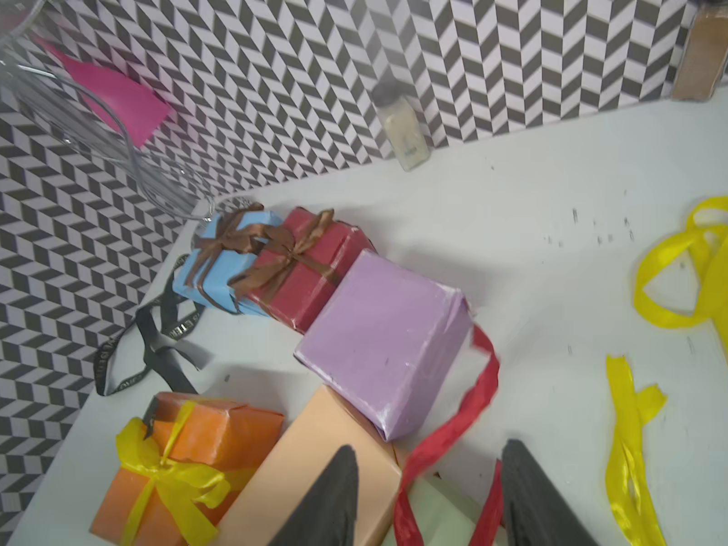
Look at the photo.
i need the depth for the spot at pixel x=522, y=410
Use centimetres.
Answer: Maybe 26.9 cm.
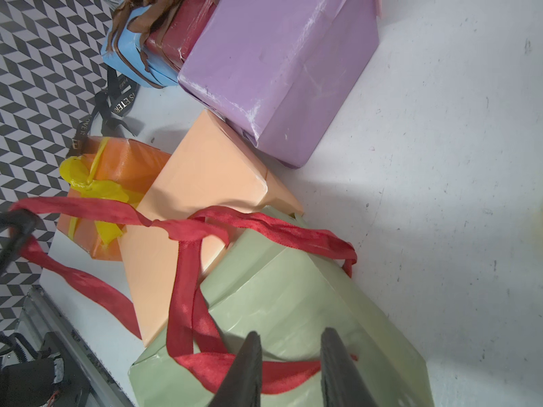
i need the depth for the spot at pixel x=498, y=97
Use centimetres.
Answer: Maybe 15.9 cm.
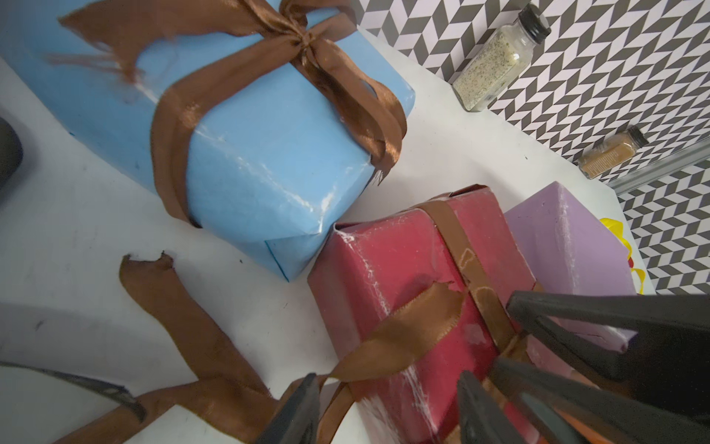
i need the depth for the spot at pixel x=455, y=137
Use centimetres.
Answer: Maybe 35.8 cm.
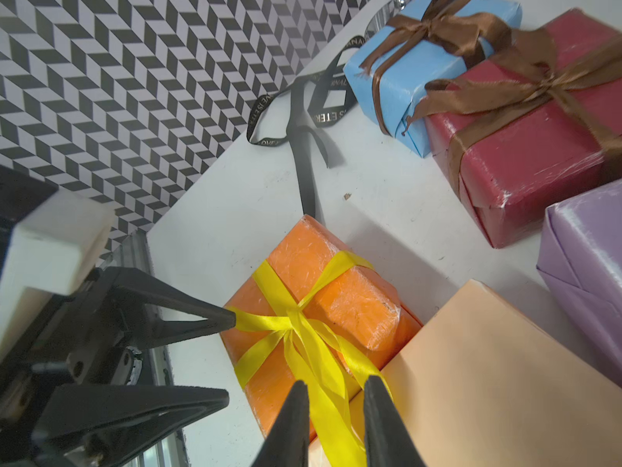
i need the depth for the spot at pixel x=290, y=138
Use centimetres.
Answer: Maybe 45.1 cm.
